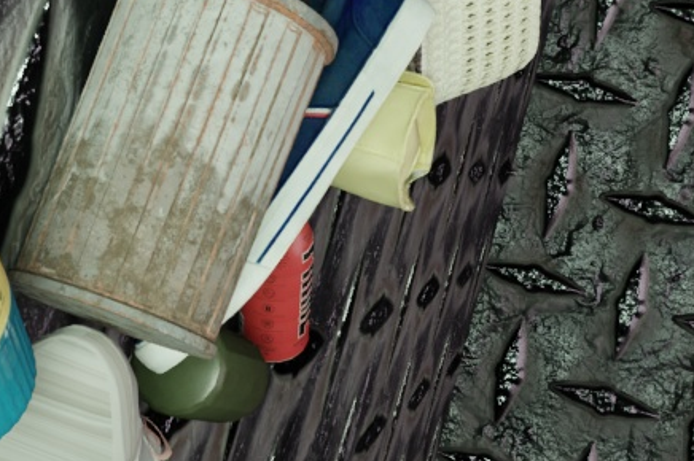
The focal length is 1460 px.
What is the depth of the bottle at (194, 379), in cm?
111.7
